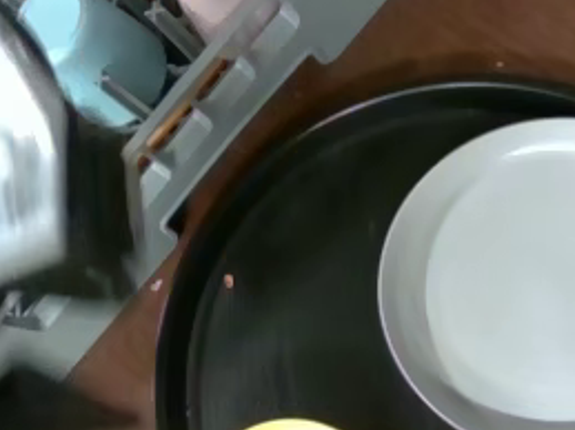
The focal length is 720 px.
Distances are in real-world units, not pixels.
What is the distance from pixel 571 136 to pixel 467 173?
0.059 m

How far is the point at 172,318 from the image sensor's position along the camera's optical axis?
1.536ft

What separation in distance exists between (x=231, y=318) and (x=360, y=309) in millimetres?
85

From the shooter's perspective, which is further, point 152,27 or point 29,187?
point 152,27

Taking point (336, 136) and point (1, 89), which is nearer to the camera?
point (1, 89)

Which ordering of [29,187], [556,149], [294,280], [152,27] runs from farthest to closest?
1. [152,27]
2. [294,280]
3. [556,149]
4. [29,187]

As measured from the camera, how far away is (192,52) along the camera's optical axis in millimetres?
506

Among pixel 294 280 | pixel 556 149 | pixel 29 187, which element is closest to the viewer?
pixel 29 187

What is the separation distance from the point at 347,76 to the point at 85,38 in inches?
6.74

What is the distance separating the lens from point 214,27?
17.44 inches

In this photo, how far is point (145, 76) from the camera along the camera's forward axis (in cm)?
48.0

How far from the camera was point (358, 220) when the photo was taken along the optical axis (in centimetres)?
46.2

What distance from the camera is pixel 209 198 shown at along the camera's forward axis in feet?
1.619

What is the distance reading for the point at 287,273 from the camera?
467mm

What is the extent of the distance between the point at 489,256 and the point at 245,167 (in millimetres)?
167

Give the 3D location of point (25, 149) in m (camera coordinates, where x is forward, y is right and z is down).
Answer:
(0.192, -0.071, -0.018)

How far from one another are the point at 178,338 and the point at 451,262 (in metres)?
0.180

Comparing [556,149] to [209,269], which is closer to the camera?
[556,149]

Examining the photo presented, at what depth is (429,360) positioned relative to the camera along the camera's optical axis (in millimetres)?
425

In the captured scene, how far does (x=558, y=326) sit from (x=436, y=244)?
3.21 inches

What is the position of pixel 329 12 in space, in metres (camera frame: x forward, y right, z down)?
(0.455, 0.024, -0.124)

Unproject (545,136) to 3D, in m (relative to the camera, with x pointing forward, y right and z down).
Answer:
(0.430, 0.145, -0.044)

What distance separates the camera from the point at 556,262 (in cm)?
42.1
